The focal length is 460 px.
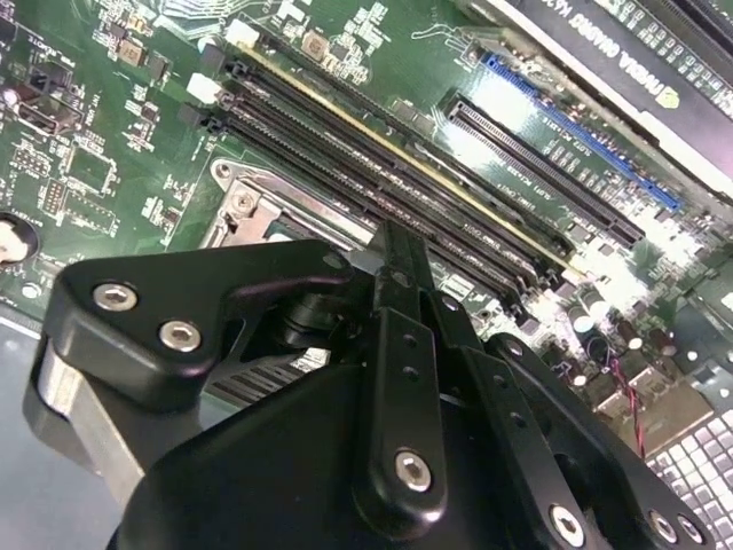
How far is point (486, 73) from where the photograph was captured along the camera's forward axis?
0.16 meters

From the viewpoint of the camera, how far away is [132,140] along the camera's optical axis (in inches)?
6.83

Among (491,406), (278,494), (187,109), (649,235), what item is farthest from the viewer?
(649,235)

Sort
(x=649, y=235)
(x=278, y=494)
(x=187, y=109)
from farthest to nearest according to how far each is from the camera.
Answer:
(x=649, y=235) > (x=187, y=109) > (x=278, y=494)

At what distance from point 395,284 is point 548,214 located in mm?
92

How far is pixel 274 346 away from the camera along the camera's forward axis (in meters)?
0.11

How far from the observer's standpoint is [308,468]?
0.217 ft

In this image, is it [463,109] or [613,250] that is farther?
[613,250]

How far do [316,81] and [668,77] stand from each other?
0.11m

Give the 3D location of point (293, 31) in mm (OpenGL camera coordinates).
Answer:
(-24, 81, -152)

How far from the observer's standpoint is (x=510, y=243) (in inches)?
7.27

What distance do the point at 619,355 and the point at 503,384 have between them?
0.486 feet

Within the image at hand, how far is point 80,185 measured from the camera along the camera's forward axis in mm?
184

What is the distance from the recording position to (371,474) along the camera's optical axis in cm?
6.2

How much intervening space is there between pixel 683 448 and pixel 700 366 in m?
0.04

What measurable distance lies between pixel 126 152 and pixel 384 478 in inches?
6.57

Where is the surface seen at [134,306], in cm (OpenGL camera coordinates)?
(-3.7, -0.6, -7.3)

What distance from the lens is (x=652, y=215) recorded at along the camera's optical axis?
0.18 m

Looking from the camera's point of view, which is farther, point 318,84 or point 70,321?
point 318,84

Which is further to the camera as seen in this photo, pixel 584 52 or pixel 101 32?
pixel 101 32

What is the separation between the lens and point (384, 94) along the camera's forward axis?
0.16m

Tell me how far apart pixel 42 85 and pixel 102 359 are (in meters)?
0.14

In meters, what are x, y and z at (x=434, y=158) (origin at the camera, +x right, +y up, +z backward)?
(0.026, 0.042, -0.170)
